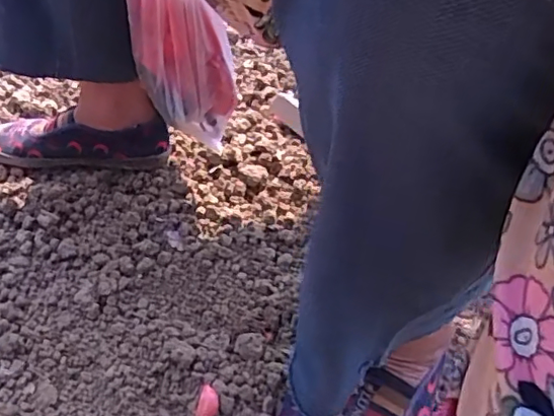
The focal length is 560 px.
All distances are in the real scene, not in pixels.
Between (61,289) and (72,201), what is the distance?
4.52 inches

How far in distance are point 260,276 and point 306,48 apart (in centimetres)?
42.3

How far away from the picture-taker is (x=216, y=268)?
1.922 ft

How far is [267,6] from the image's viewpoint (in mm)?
285

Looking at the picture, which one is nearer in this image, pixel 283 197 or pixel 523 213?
pixel 523 213

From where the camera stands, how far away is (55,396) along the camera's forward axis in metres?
0.467

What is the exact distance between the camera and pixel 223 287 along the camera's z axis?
57.3cm

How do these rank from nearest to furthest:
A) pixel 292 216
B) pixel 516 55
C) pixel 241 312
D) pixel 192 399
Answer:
pixel 516 55 → pixel 192 399 → pixel 241 312 → pixel 292 216

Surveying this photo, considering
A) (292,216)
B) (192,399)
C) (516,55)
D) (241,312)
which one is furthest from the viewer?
(292,216)

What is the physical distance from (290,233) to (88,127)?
0.835ft

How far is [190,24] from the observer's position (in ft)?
1.717

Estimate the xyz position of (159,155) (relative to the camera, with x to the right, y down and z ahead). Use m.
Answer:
(-0.141, -0.062, 0.655)

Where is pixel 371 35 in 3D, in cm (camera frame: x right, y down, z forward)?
(2.6, -5.0, 16.6)

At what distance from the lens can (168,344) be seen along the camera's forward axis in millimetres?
520

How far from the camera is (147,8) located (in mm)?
518

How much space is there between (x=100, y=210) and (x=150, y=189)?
64 millimetres

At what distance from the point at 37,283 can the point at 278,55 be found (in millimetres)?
517

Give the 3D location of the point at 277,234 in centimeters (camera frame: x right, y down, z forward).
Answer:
(-0.4, 2.8, 62.4)

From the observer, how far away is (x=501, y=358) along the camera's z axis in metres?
0.167

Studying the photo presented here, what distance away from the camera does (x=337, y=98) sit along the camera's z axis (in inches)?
7.34

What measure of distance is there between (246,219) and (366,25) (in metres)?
0.475

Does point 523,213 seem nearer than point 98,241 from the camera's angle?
Yes
